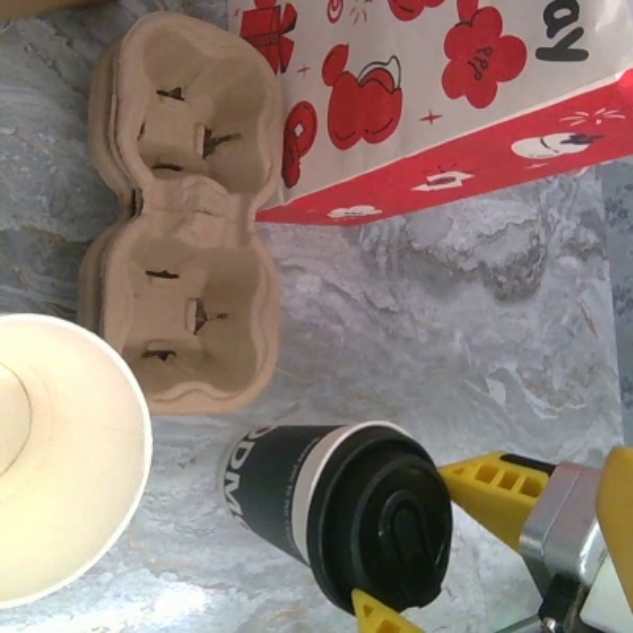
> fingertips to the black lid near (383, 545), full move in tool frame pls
right 0.048 m, down 0.178 m and forward 0.136 m
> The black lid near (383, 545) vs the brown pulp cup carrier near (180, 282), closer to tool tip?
black lid
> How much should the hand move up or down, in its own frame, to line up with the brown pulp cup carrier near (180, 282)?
down 0.100 m
